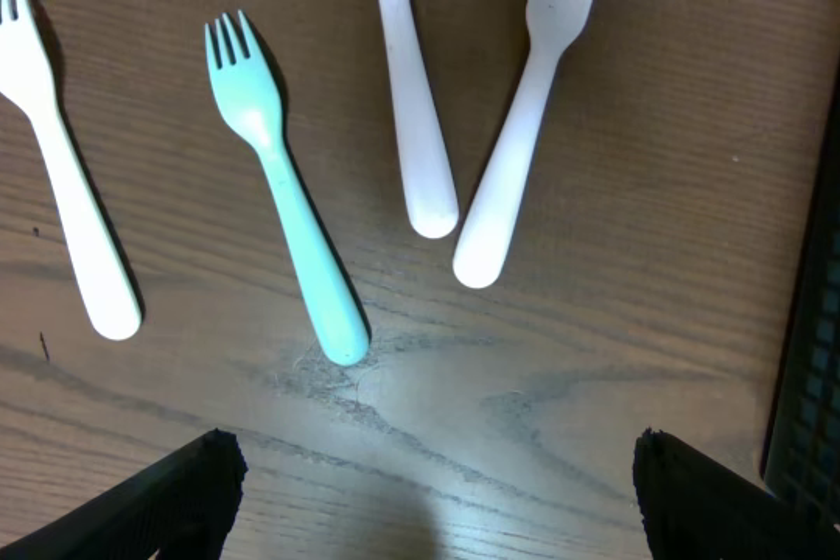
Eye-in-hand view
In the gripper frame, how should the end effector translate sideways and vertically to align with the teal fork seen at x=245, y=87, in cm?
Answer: Left: 7.7 cm, up: 5.2 cm
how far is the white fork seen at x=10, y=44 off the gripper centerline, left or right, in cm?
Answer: Left: 17.4 cm
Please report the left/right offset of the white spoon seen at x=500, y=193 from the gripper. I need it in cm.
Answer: Right: 2.9 cm
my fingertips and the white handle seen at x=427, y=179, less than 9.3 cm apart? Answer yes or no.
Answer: No
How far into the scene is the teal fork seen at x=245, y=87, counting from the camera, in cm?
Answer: 20.7 cm
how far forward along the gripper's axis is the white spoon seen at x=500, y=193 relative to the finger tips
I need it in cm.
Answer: 14.4 cm
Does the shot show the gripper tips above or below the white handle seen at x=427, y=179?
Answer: Below
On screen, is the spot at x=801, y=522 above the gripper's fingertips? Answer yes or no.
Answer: No
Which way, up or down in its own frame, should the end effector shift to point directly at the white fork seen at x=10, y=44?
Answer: Up
